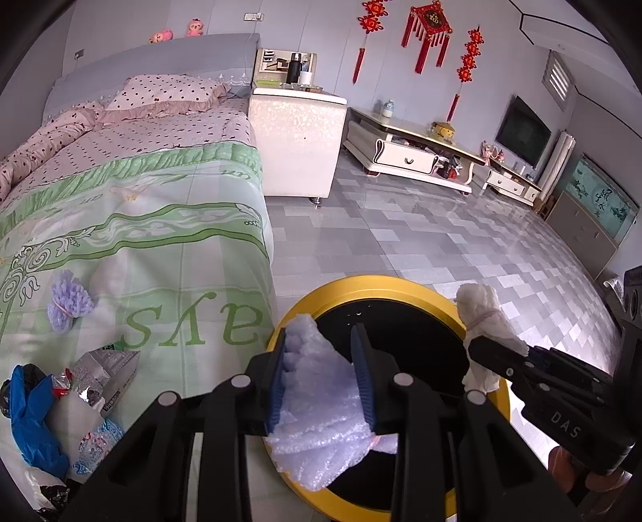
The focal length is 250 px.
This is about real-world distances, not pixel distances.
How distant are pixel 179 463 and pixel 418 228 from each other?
5.087ft

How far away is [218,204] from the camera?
1.199ft

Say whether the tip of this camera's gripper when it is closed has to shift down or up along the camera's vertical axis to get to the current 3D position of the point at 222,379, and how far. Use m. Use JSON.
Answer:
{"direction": "down", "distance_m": 0.058}

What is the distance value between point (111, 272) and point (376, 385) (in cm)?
34.0

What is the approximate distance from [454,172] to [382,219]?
1435 millimetres

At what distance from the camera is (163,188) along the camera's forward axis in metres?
0.387

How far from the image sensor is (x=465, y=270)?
48.30 inches

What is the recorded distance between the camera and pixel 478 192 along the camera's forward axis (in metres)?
2.527

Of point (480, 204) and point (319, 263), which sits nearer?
point (319, 263)

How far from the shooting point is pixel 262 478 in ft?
0.465

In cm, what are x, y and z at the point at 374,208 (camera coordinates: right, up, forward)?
(33.3, 40.3, 147.1)

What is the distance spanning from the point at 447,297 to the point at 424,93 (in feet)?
7.356

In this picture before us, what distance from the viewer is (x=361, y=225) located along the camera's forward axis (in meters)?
1.293

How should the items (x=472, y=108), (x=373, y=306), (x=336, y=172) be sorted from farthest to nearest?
(x=472, y=108)
(x=336, y=172)
(x=373, y=306)

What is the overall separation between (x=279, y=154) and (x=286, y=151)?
37 mm

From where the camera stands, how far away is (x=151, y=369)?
17.7 centimetres

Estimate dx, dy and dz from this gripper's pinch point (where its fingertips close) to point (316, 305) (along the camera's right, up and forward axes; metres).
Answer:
(-0.004, 0.003, 0.113)

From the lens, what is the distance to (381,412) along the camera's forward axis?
0.067m

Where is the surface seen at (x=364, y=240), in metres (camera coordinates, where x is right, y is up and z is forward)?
(0.215, 0.162, 1.200)

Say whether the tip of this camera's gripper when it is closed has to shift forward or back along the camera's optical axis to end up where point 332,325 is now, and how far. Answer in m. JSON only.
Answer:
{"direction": "forward", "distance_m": 0.145}

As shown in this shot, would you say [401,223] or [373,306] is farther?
[401,223]

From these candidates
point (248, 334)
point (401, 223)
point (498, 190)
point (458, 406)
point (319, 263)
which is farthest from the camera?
point (498, 190)

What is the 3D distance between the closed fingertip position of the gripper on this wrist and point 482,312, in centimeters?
11.8

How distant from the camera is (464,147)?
6.837 feet

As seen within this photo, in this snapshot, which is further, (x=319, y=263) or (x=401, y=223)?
(x=401, y=223)

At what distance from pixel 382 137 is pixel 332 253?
3.944ft

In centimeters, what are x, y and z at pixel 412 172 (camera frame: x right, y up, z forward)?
(77.9, 85.8, 187.9)
